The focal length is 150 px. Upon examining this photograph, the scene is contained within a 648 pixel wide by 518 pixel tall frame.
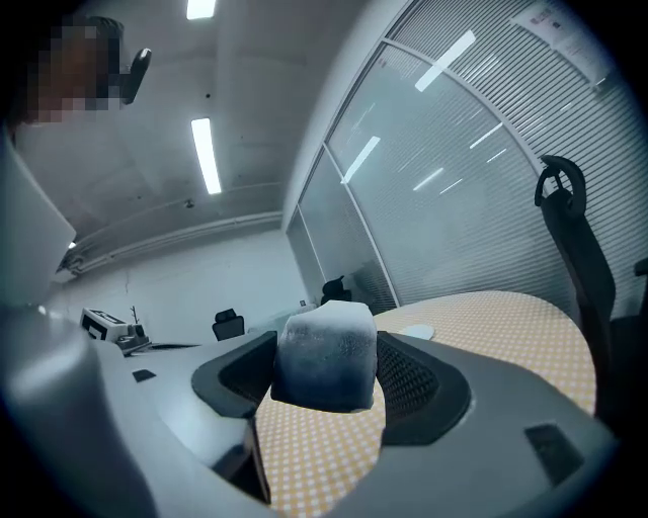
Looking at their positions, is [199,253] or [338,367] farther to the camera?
[199,253]

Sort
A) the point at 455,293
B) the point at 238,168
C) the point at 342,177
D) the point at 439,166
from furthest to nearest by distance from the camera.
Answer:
the point at 238,168 → the point at 342,177 → the point at 455,293 → the point at 439,166

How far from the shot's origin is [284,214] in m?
2.94

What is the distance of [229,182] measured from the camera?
2.58 m

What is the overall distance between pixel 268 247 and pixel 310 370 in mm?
3280

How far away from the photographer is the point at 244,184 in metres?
2.81

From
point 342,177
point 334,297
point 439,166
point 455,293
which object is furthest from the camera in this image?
point 334,297

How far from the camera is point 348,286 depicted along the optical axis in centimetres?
165.7

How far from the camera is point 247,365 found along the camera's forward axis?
2.38 inches

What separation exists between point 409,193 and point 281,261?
8.949ft

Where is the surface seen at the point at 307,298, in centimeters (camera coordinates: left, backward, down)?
(34.7, -302.2, 82.2)

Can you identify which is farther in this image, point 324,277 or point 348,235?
point 324,277

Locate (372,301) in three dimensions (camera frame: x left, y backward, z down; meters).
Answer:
(-0.451, -1.383, 0.414)

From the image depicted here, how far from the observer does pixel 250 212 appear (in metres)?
3.05

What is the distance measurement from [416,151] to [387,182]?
280mm

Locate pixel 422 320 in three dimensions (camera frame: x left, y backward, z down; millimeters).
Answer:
(-420, -562, 265)

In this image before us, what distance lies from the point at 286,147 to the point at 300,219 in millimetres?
1412

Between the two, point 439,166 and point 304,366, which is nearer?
point 304,366

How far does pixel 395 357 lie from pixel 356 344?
0.02 meters

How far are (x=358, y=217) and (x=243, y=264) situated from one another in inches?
100.54

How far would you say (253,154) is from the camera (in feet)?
7.44

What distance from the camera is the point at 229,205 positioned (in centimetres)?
285.0

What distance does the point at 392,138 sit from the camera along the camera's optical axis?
0.78m
